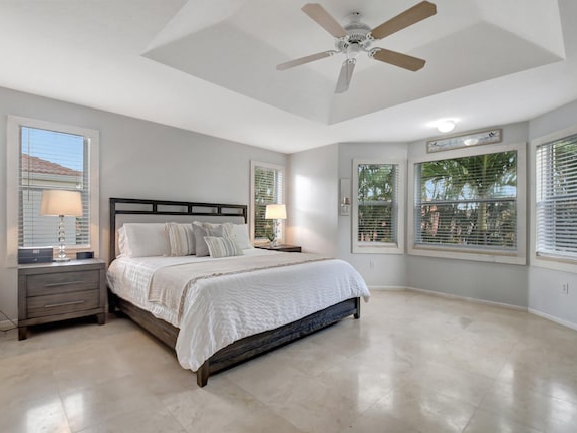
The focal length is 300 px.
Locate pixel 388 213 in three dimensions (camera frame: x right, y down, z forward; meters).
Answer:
(1.72, -0.05, 5.15)

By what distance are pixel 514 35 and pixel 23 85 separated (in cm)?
463

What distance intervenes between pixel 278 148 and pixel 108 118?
2672 mm

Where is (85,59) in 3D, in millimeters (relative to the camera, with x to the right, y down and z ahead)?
(-1722, -1333, 2601)

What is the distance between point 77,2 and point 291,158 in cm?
421

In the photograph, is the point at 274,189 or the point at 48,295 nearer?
the point at 48,295

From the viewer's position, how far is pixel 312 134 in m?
4.57

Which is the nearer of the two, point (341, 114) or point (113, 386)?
point (113, 386)

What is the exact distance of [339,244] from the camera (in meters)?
5.12

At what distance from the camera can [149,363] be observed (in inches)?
97.5

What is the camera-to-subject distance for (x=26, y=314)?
2875 mm

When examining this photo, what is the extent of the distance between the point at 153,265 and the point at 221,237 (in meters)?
0.97

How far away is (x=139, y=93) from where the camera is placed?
10.6 ft

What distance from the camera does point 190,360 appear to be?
2.09 metres

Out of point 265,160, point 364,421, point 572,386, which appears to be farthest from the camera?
point 265,160

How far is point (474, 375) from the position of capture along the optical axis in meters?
2.28

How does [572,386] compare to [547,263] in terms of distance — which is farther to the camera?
[547,263]

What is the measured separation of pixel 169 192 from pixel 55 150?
133 cm

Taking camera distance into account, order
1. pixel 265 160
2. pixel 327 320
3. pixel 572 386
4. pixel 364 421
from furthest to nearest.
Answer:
pixel 265 160 > pixel 327 320 > pixel 572 386 > pixel 364 421

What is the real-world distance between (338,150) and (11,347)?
15.4 feet

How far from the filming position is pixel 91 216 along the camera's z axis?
3.68 metres

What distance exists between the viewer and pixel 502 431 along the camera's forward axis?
1668 millimetres

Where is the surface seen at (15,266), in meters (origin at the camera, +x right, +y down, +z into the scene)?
(-2.84, 0.52, 3.20)
